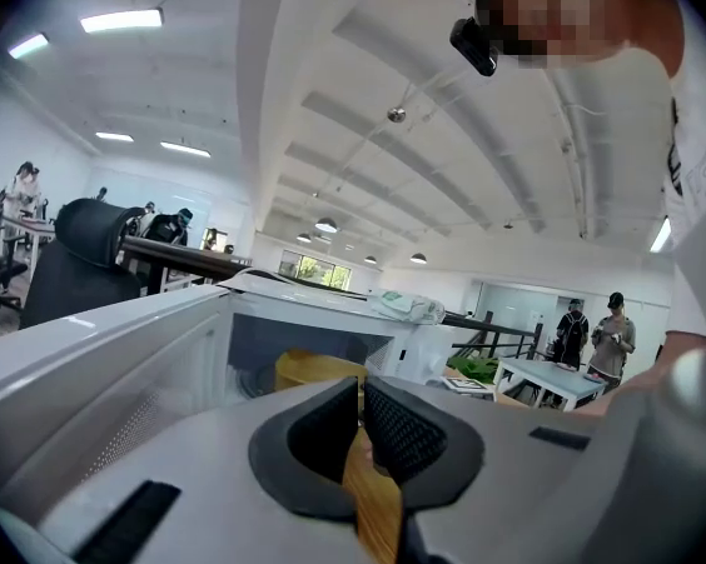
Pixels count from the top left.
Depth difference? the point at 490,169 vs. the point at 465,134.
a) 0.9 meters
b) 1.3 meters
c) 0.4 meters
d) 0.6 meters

c)

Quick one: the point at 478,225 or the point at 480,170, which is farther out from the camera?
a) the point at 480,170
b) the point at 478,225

b)

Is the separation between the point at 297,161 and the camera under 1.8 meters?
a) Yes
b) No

b)

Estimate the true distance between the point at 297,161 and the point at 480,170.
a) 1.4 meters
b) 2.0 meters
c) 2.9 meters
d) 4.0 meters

d)

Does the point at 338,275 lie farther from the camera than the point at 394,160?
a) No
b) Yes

b)

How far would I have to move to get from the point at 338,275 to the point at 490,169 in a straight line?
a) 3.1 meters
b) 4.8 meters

b)

